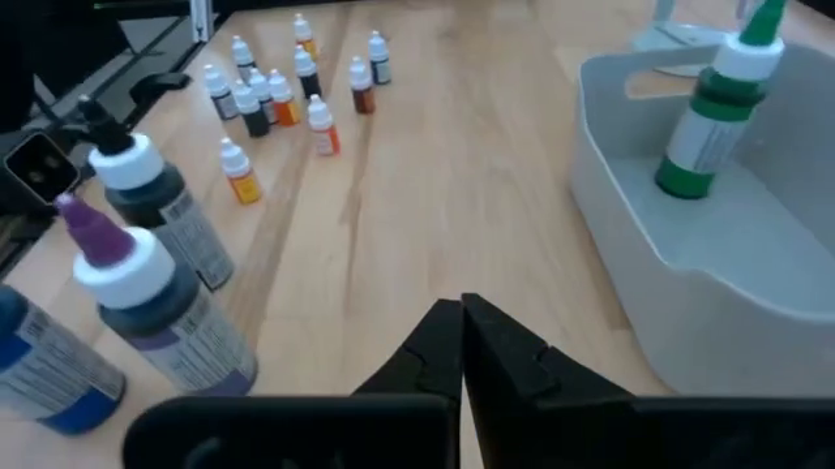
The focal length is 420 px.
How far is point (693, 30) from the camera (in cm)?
42.5
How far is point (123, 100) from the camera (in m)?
2.386
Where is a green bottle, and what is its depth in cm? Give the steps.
Position in the image: (728, 93)
Edge pixels: (698, 80), (752, 111)
Size in pixels = sqrt((752 - 698)^2 + (111 - 80)^2) = 62 px
Physical size: about 3.3 cm
Depth = focal length * physical size / size in pixels = 420 * 3.3 / 62 = 22.4 cm
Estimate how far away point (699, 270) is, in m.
0.151
